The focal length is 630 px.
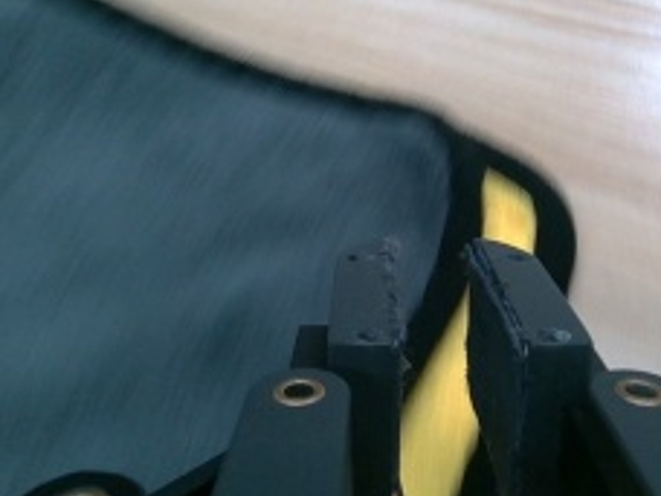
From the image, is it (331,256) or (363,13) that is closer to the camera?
(331,256)

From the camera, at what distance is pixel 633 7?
0.190 meters

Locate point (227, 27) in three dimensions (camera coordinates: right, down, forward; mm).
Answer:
(-34, -75, 218)

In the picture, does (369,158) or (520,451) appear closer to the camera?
(520,451)

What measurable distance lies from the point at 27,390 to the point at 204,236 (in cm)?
5.7

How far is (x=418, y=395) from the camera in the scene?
134 millimetres

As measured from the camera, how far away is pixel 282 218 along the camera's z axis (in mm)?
173

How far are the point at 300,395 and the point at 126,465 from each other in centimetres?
9.1

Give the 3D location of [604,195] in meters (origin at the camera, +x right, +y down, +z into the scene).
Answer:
(0.071, -0.014, 0.158)

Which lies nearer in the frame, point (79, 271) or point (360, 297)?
point (360, 297)

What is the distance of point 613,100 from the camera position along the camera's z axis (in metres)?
0.173

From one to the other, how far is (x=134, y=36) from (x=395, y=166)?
11.0cm

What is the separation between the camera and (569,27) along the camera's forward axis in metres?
0.191

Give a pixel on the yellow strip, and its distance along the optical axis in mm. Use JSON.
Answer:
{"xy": [500, 216], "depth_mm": 161}

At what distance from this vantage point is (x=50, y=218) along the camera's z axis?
0.615 ft

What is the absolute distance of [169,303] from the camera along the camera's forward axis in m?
0.165

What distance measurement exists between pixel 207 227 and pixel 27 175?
6.4 cm

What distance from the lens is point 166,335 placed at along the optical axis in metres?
0.161
